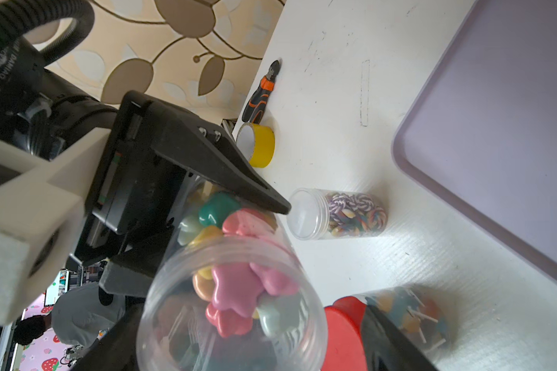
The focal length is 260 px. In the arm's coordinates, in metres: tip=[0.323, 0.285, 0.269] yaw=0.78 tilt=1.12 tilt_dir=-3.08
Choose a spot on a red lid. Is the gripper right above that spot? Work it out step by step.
Red lid: pixel (344, 365)
Spot straight below the gripper: (247, 323)
Gap right in the picture ≈ -0.069 m (as if seen from straight overhead; perspective puts the point's pixel right of the landing spot)
Gap up in the picture ≈ -0.074 m
Picture right, in the arm's axes = (cos(yaw), sin(yaw)) = (cos(0.78), sin(0.78)) = (0.711, 0.703)
Picture up, in the arm's axes = (-sin(yaw), cos(yaw)) = (-0.703, 0.711)
Move = gap right × picture right + gap up × picture up = -0.069 × (0.711, 0.703) + (-0.074) × (-0.703, 0.711) = (0.003, -0.101) m
Target = tip + move = (0.323, 0.285) + (0.003, -0.101) = (0.326, 0.184) m
Length of the move = √(0.003² + (-0.101)²) = 0.101 m
Lined up (within 0.02 m)? 0.101 ≥ 0.02, so no
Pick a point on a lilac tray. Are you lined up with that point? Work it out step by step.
Lilac tray: pixel (504, 134)
Spot straight below the gripper: (247, 323)
Gap right in the picture ≈ 0.021 m
Gap up in the picture ≈ 0.108 m
Picture right, in the arm's axes = (cos(yaw), sin(yaw)) = (cos(0.78), sin(0.78)) = (0.711, 0.703)
Picture up, in the arm's axes = (-sin(yaw), cos(yaw)) = (-0.703, 0.711)
Move = gap right × picture right + gap up × picture up = 0.021 × (0.711, 0.703) + 0.108 × (-0.703, 0.711) = (-0.061, 0.092) m
Target = tip + move = (0.323, 0.285) + (-0.061, 0.092) = (0.262, 0.377) m
Length of the move = √((-0.061)² + 0.092²) = 0.110 m
Lined up (within 0.02 m)? 0.110 ≥ 0.02, so no
